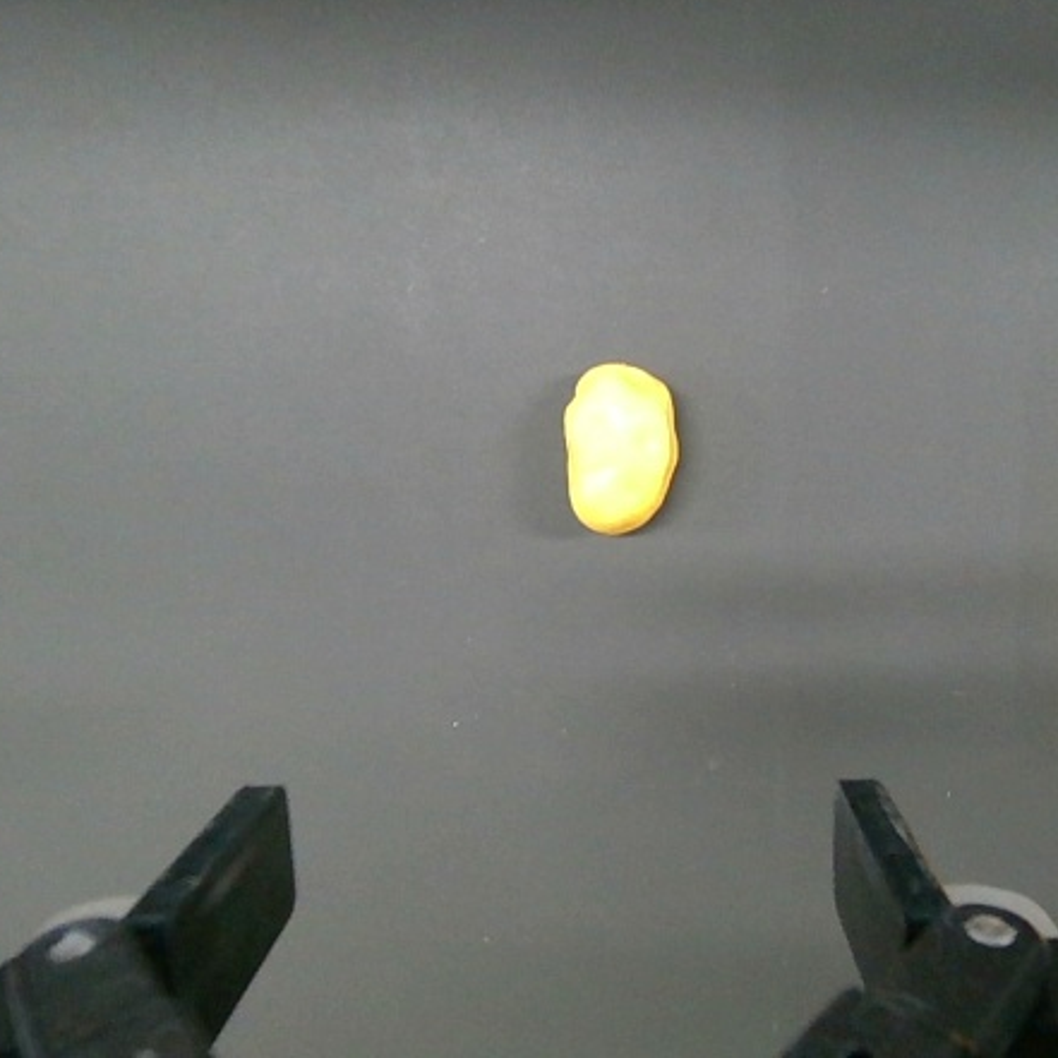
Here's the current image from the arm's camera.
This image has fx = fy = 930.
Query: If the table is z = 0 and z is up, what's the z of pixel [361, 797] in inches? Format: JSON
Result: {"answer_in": 0.0}
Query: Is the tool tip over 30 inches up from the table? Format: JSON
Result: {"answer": false}
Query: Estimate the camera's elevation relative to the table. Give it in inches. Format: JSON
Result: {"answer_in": 21.4}
